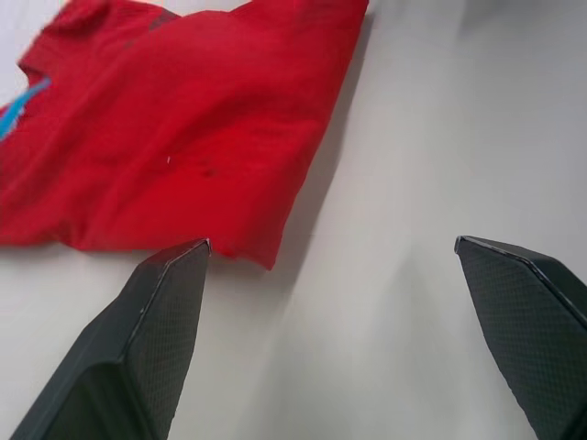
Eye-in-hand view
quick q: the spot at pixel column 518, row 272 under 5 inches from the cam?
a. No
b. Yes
b
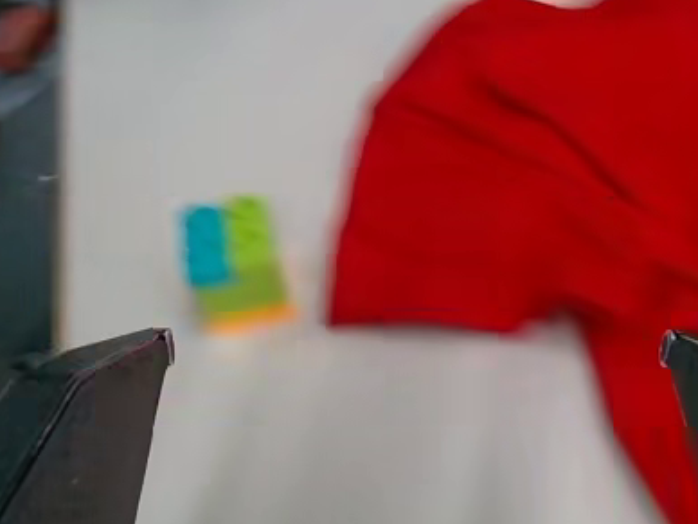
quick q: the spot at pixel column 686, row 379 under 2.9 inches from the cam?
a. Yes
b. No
b
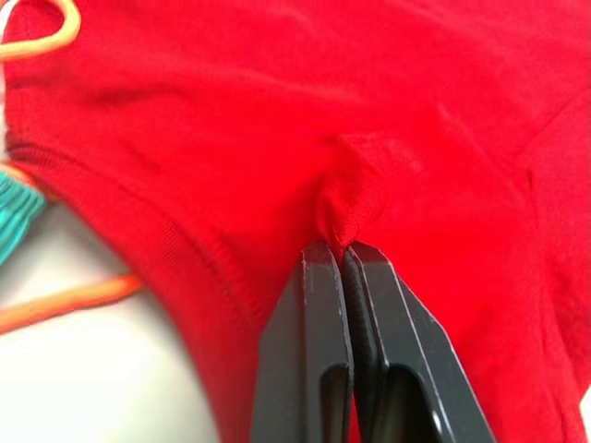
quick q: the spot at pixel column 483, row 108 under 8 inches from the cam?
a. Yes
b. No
a
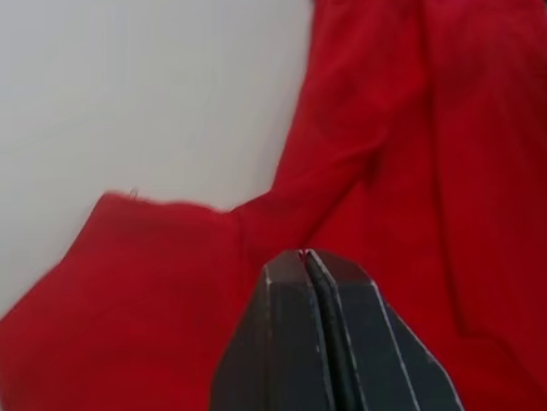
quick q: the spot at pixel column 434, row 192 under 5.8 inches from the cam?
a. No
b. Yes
a
